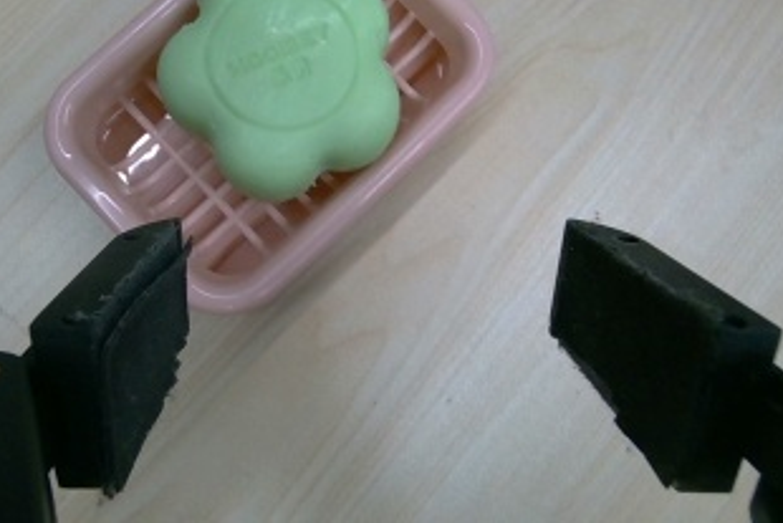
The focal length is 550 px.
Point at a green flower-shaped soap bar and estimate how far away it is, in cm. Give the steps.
Location: (276, 82)
Endpoints: (160, 77), (390, 77)
Span in the image = 390 - 160 = 230 px
Physical span ~ 5.8 cm
Depth = focal length * physical span / span in the image = 550 * 5.8 / 230 = 13.9 cm
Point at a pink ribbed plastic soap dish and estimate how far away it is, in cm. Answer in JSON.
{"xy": [135, 162], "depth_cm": 16.7}
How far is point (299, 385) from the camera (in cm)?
18.2
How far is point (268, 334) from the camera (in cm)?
18.3
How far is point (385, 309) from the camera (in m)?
0.19
